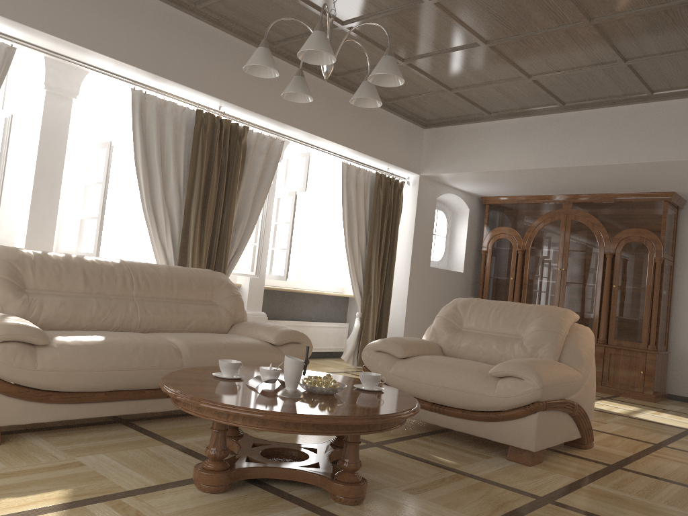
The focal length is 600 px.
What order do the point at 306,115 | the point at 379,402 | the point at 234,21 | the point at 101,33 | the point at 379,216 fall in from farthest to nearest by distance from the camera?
the point at 379,216
the point at 306,115
the point at 234,21
the point at 101,33
the point at 379,402

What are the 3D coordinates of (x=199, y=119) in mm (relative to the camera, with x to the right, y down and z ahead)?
(-1187, -1132, 4884)

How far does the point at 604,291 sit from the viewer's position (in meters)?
6.90

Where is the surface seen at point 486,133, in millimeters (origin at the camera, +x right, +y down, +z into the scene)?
(1566, -1367, 6536)

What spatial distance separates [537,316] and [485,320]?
0.37 m

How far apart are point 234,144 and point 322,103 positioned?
1086mm

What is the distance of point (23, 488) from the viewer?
2.20 m

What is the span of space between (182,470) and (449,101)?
4.74 meters

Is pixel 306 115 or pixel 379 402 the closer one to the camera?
pixel 379 402

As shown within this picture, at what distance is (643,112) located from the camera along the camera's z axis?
5481 millimetres

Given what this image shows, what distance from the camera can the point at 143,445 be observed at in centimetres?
290

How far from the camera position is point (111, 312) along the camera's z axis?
355cm

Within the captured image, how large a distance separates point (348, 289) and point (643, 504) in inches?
198

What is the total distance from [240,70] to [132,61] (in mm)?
999

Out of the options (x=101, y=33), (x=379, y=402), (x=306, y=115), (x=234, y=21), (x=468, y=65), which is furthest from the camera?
(x=306, y=115)

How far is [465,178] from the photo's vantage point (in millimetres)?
6984

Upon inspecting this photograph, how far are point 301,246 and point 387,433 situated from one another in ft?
12.1

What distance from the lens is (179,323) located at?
154 inches

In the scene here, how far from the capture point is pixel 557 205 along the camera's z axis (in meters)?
7.41

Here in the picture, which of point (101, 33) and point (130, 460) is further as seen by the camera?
point (101, 33)

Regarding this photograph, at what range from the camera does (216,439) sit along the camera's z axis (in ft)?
7.86

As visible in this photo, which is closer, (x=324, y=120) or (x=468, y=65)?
(x=468, y=65)

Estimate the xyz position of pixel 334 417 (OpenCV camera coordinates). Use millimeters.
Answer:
(-36, 585, 2183)
